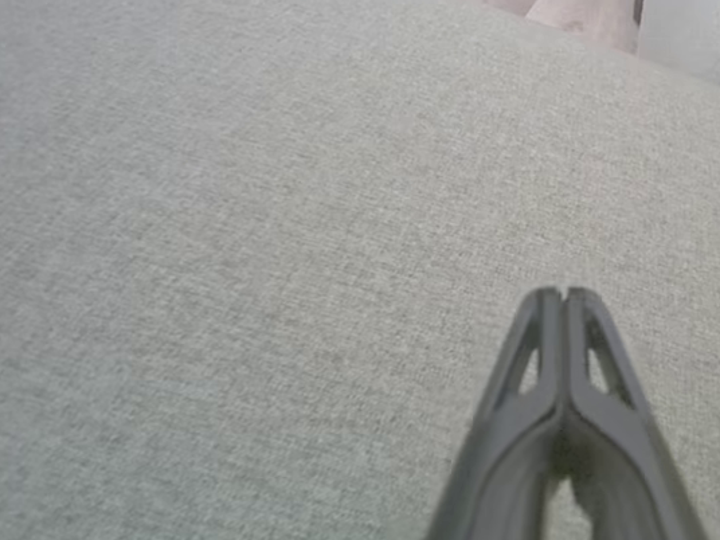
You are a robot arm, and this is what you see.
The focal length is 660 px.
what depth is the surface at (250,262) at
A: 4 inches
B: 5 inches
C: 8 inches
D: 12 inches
C
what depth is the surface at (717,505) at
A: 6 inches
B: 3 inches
A
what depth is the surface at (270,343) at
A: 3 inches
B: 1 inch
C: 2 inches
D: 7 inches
D
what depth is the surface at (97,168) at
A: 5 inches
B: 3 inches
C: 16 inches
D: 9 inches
D
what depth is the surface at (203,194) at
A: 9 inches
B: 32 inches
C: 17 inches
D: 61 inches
A
